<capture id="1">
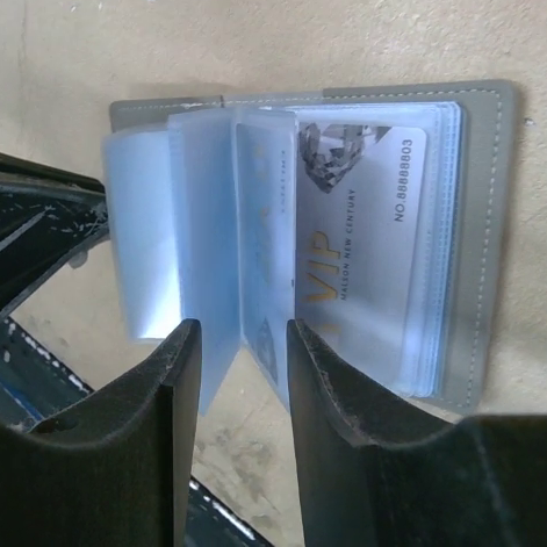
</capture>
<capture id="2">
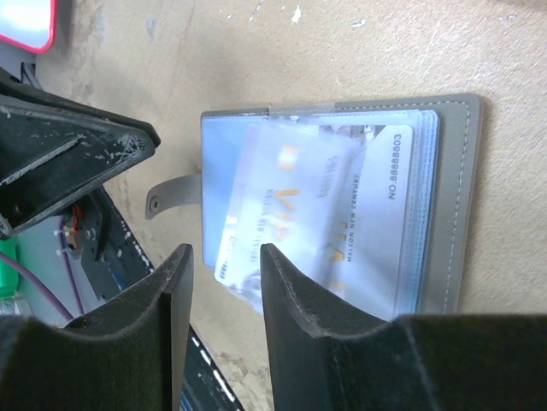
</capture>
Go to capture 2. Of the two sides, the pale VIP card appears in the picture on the right.
